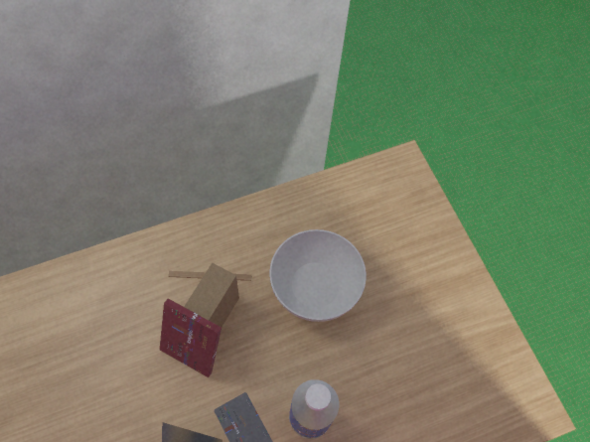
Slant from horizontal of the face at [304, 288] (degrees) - 0°
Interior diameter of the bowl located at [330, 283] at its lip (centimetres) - 14.0 cm
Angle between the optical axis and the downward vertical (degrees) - 26°
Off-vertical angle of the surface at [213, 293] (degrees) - 90°
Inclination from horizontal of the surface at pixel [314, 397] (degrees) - 0°
